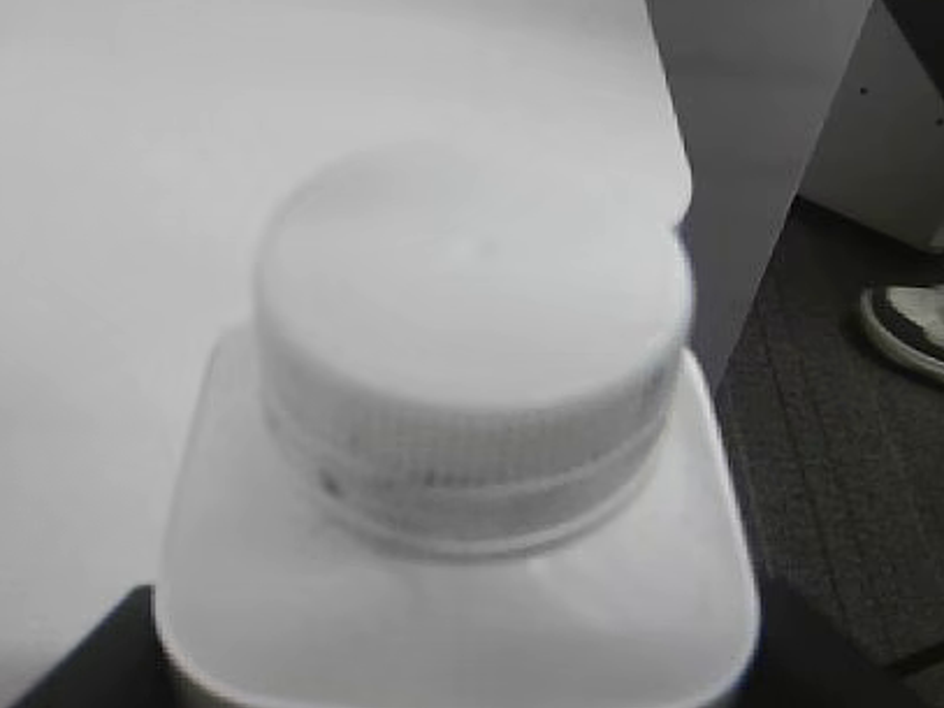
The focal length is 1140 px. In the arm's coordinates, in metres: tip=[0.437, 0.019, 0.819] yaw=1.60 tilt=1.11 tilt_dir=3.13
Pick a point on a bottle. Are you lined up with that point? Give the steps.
Bottle: at (458, 674)
Going straight down, the gripper lands at: (459, 673)
Error right in the image ≈ -0.002 m
Error up in the image ≈ -0.011 m
Image right, in the arm's axes = (cos(yaw), sin(yaw)) = (cos(1.60), sin(1.60)) = (-0.029, 1.000)
Image up, in the arm's axes = (-sin(yaw), cos(yaw)) = (-1.000, -0.029)
Move = error right × image right + error up × image up = -0.002 × (-0.029, 1.000) + (-0.011) × (-1.000, -0.029) = (0.011, -0.002) m
New position = tip + move = (0.437, 0.019) + (0.011, -0.002) = (0.448, 0.017) m
Length of the move = √(0.011² + (-0.002)²) = 0.011 m
Lined up (within 0.02 m)? 0.011 < 0.02, so yes
